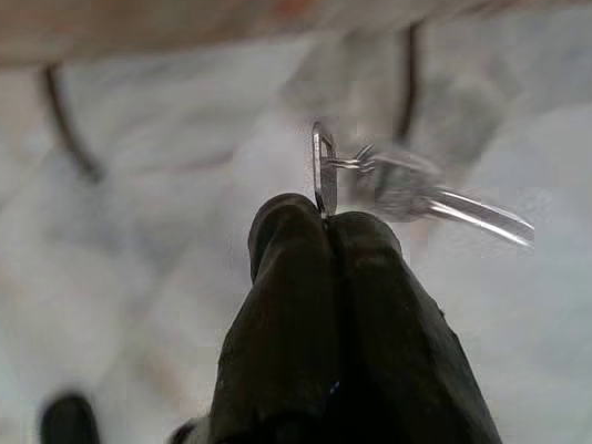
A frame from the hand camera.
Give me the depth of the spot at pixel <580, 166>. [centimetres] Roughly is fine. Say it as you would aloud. Seventy-two centimetres
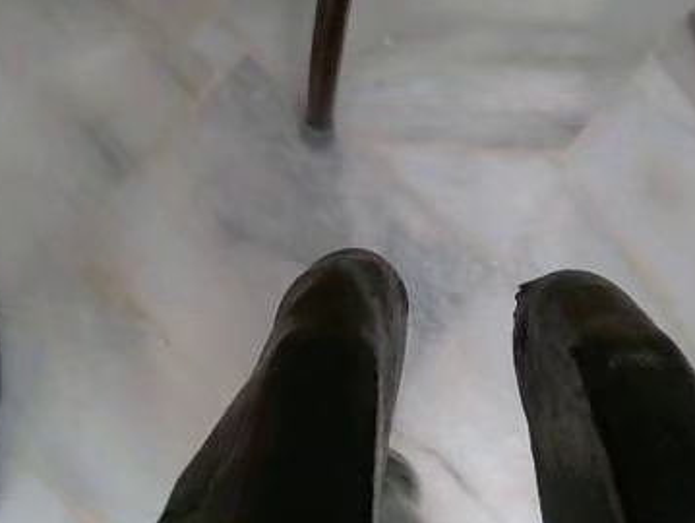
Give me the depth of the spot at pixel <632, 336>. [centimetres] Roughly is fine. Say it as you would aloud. Eight centimetres
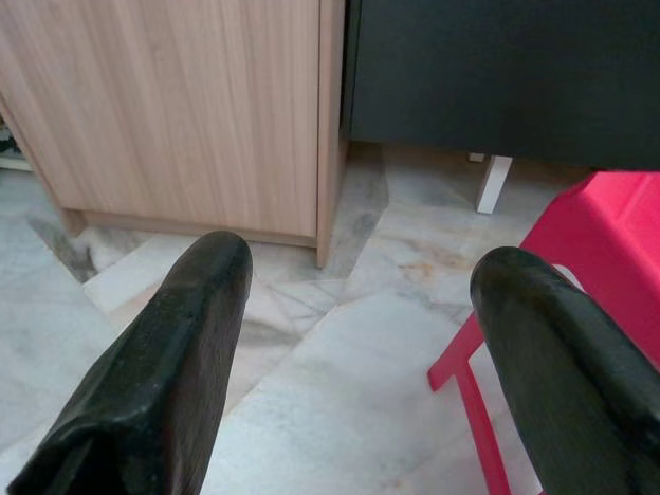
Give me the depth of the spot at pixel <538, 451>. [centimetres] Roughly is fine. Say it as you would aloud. Eight centimetres
